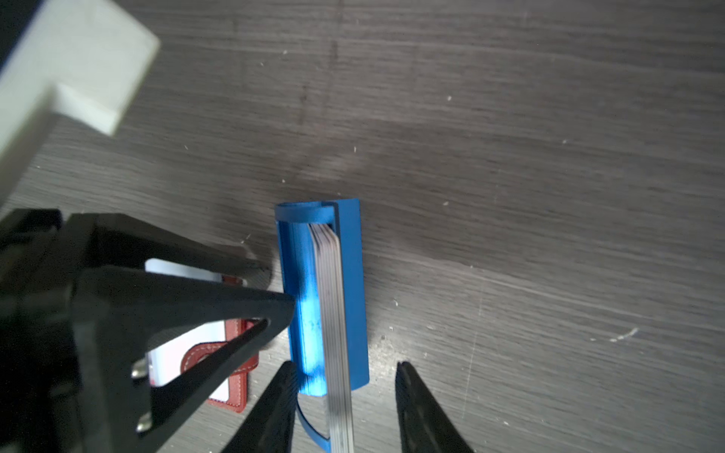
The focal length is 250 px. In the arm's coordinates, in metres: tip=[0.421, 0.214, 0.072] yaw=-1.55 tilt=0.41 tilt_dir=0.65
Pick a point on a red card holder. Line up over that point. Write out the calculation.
Red card holder: pixel (192, 354)
Spot straight below the gripper: (348, 370)
Offset right in the image: about -0.087 m
Offset up in the image: about -0.016 m (as if seen from straight overhead; perspective puts the point's pixel above the landing spot)
Image right, in the arm's axes = (cos(yaw), sin(yaw)) = (cos(-1.55), sin(-1.55)) = (0.021, -1.000)
Image up, in the arm's axes = (-sin(yaw), cos(yaw)) = (1.000, 0.021)
Move = offset right * image right + offset up * image up = -0.087 * (0.021, -1.000) + (-0.016) * (1.000, 0.021) = (-0.018, 0.087) m
New position = tip + move = (0.421, 0.214) + (-0.018, 0.087) = (0.403, 0.301) m
Length of the move = sqrt((-0.018)^2 + 0.087^2) = 0.089 m
Already lined up (within 0.02 m)? 0.089 >= 0.02, so no
